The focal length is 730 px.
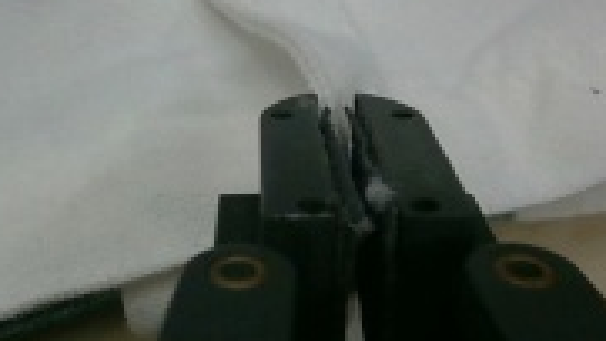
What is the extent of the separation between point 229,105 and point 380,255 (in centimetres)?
6.8

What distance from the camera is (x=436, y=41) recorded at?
17.0 centimetres

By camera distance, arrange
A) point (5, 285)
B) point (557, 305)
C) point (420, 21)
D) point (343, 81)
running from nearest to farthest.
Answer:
point (557, 305) < point (5, 285) < point (343, 81) < point (420, 21)

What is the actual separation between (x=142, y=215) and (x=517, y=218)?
3.17 inches

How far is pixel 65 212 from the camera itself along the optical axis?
0.397ft

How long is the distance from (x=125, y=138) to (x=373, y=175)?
0.199 feet

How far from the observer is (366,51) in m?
0.160

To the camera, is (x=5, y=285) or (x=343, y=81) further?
(x=343, y=81)

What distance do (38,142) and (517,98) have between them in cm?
10.3

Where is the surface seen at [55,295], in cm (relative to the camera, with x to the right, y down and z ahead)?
(-3.8, 1.9, 11.1)

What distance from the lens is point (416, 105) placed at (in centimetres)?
16.2

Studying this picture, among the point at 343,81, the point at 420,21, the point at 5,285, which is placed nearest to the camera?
the point at 5,285

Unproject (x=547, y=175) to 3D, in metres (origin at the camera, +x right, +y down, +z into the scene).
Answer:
(0.050, 0.001, 0.152)

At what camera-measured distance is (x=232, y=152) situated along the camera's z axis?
0.451 feet

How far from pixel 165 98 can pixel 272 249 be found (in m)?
0.069

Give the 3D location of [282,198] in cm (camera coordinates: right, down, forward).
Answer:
(-0.2, 0.3, 8.2)

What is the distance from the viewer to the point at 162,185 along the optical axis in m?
0.128

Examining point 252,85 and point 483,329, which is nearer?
point 483,329

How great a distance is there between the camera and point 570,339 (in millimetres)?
64

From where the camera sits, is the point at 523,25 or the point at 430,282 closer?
the point at 430,282

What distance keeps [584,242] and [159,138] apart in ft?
0.307

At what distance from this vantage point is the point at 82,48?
14.1 cm

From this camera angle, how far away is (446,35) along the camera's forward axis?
0.560 ft
